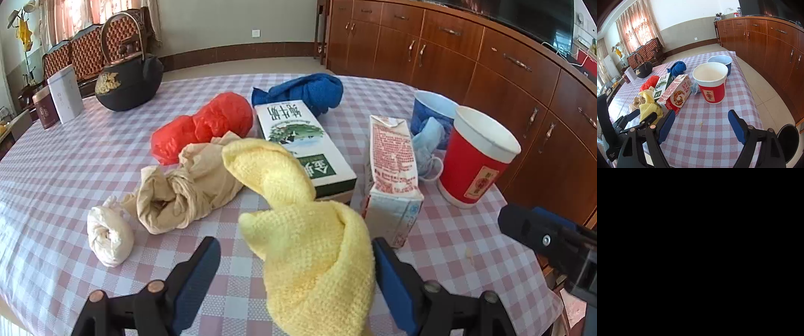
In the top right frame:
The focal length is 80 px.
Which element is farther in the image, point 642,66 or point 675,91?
point 642,66

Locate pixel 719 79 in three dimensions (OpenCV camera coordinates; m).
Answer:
(0.029, -0.015, 0.124)

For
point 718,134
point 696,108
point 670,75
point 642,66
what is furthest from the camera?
point 642,66

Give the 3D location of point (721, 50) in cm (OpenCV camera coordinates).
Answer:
(47.9, -94.2, 173.1)

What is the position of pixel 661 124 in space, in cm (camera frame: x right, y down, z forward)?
(-4.4, 4.0, 7.4)

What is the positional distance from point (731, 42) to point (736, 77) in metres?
1.523

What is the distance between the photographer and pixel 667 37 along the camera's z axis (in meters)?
1.985

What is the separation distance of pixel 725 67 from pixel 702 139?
0.147 m

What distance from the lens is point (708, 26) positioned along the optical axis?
191.2 centimetres

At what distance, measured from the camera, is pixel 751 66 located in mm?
1006

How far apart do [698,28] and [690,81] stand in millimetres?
2527

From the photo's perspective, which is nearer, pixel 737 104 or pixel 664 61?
pixel 737 104

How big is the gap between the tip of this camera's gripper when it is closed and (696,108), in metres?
0.065

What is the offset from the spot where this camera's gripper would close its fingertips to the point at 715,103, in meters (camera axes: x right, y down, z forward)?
(0.032, -0.002, 0.053)

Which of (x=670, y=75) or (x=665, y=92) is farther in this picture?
(x=670, y=75)

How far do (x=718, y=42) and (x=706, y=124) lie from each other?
103.22 inches

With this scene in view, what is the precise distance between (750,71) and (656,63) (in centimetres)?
214.1

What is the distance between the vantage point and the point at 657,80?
0.939 feet

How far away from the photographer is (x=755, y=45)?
72.5 cm

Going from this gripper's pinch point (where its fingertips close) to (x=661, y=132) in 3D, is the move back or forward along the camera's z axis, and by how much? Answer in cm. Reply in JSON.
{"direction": "back", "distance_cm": 6.4}

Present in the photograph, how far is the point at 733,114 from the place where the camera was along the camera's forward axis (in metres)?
0.096

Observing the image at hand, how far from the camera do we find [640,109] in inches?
6.14

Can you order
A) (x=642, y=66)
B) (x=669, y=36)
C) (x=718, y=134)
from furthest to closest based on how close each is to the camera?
(x=669, y=36), (x=642, y=66), (x=718, y=134)

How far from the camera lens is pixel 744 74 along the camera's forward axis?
926 millimetres

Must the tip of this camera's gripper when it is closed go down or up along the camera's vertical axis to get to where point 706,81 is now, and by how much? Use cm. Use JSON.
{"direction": "up", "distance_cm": 4.8}

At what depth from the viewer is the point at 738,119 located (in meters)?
0.084

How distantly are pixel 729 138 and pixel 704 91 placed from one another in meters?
0.105
